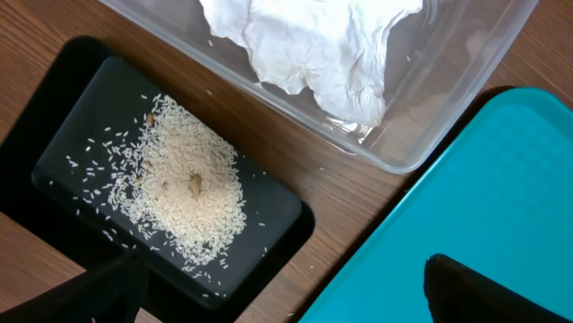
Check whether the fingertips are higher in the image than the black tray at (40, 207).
No.

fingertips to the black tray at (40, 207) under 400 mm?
yes

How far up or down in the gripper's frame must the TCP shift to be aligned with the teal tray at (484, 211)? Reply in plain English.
The gripper's vertical error to the teal tray at (484, 211), expressed in its own frame, is 109 mm down.

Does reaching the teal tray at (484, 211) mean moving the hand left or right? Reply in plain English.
For alignment with the teal tray at (484, 211), the direction of travel is right.

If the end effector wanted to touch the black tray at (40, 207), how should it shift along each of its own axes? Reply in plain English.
In the end effector's own frame, reaching the black tray at (40, 207) takes a move of 264 mm left, 105 mm down and 183 mm forward.

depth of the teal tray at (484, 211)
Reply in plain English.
In camera coordinates, the teal tray at (484, 211) has a depth of 308 mm.

